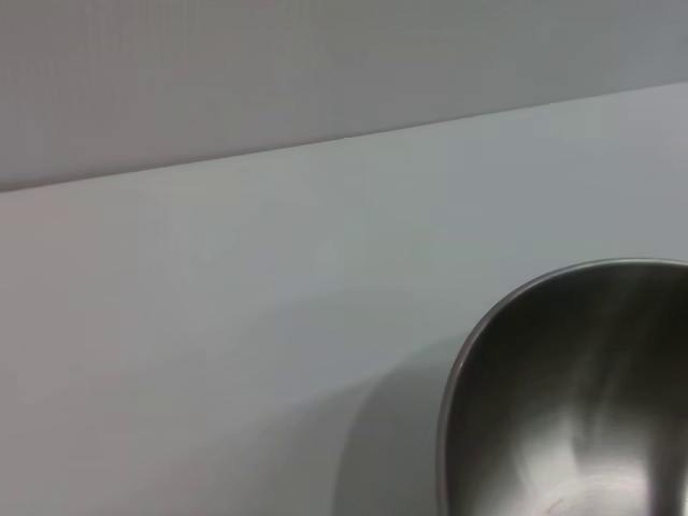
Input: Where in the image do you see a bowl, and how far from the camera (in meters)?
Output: (581, 398), 0.282 meters
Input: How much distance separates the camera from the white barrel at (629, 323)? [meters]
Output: white barrel not visible
